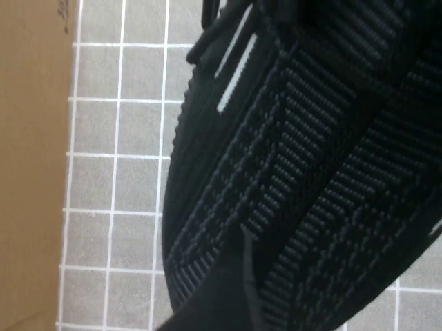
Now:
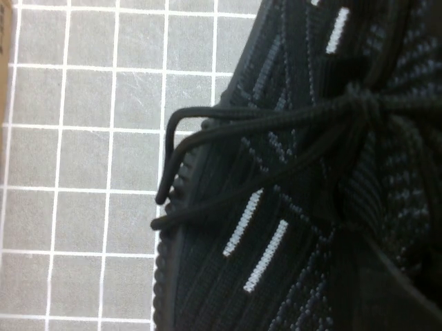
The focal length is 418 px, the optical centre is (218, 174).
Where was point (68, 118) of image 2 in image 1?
[125, 91]
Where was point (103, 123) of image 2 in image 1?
[156, 95]
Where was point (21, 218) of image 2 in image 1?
[85, 181]
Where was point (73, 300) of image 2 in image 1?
[131, 254]
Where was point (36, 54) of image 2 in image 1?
[96, 34]
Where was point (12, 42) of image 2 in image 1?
[75, 24]
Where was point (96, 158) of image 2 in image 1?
[149, 128]
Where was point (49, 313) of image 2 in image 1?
[109, 265]
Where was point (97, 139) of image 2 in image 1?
[150, 110]
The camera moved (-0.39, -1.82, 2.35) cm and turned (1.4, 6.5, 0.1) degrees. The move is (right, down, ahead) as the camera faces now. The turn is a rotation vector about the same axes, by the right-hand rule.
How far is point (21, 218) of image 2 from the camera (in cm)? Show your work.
Same point in image 1: (85, 181)
Lens distortion: small
Without the rotation = (85, 181) rotated by (-1.4, -6.5, -0.1) degrees = (30, 192)
Shift in y = 192 − 218 = -26 px
Pixels from centre = 192 − 174 = 18 px
Depth = (focal length × move down − pixels from centre × move ahead) ÷ shift = (418 × (-1.82) − 18 × 2.35) ÷ (-26) = (-760.76 − 42.3) ÷ (-26) = -803.06 ÷ (-26) = 30.9 cm
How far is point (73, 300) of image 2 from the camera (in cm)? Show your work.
Same point in image 1: (131, 254)
Lens distortion: small
Without the rotation = (131, 254) rotated by (-1.4, -6.5, -0.1) degrees = (80, 268)
Shift in y = 268 − 300 = -32 px
Pixels from centre = 268 − 174 = 94 px
Depth = (focal length × move down − pixels from centre × move ahead) ÷ shift = (418 × (-1.82) − 94 × 2.35) ÷ (-32) = (-760.76 − 220.9) ÷ (-32) = -981.66 ÷ (-32) = 30.7 cm
